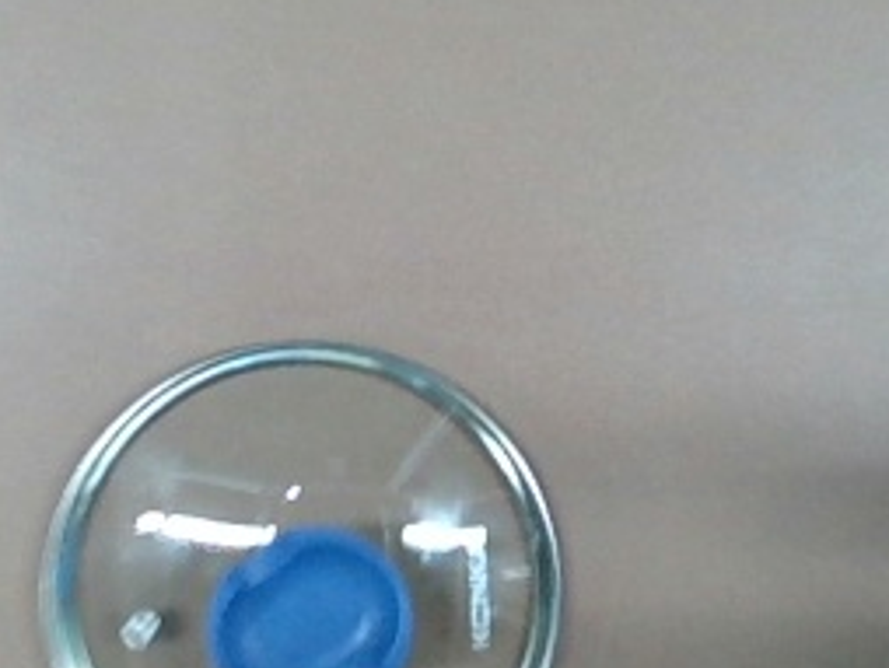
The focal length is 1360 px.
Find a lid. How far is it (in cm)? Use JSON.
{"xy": [302, 571], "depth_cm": 40.0}
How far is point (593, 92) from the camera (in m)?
0.451
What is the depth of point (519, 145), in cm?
45.2
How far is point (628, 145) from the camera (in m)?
0.453
